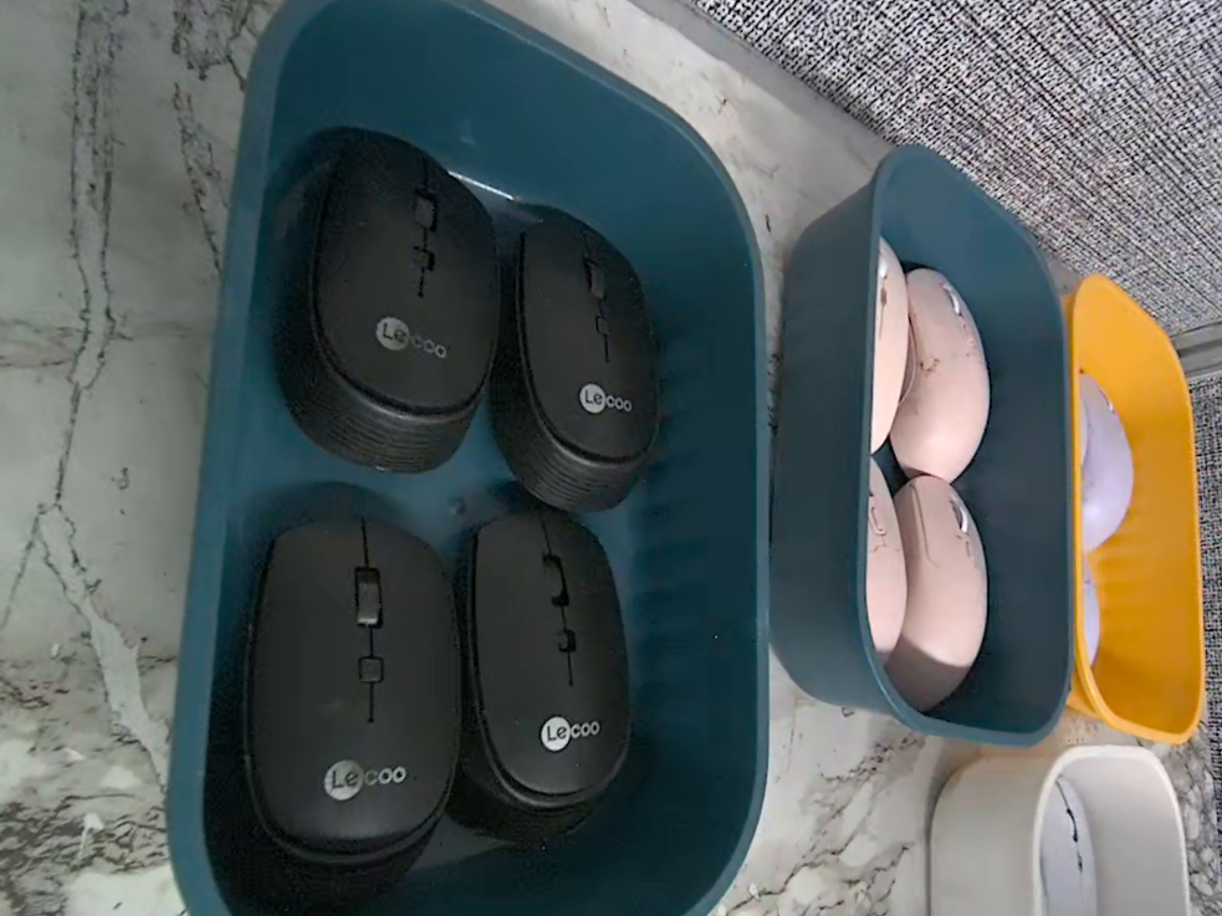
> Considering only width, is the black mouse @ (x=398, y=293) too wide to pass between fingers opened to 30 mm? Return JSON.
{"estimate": true}
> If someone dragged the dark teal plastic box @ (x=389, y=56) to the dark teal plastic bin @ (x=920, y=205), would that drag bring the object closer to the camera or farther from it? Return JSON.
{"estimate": "farther"}
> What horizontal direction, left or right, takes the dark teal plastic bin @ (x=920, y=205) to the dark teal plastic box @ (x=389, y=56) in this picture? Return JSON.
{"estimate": "left"}
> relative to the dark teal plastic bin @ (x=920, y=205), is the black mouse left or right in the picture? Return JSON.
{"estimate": "left"}
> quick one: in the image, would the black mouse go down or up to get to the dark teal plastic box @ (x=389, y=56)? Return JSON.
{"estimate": "up"}
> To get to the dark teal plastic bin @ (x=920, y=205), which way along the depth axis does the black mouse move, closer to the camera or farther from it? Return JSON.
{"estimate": "farther"}
